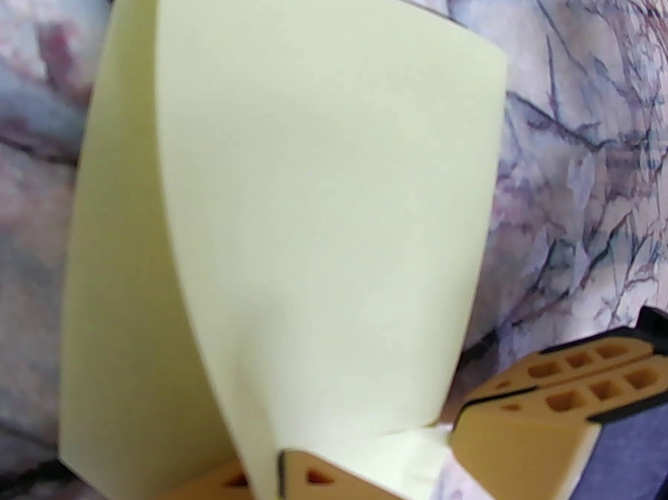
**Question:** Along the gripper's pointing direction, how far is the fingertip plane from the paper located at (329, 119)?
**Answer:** 1.2 in along the approach axis.

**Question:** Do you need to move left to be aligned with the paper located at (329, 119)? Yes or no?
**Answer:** No.

